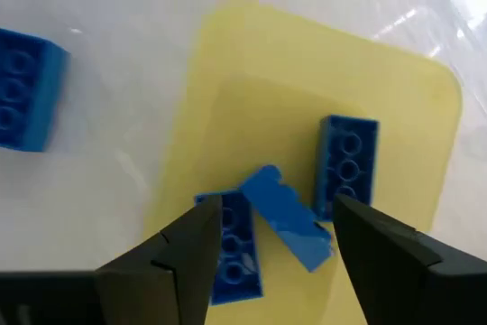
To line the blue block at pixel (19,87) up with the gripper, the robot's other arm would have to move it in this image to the right.
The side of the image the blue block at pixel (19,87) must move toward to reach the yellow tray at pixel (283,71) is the right.
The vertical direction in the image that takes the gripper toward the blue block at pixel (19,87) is up.
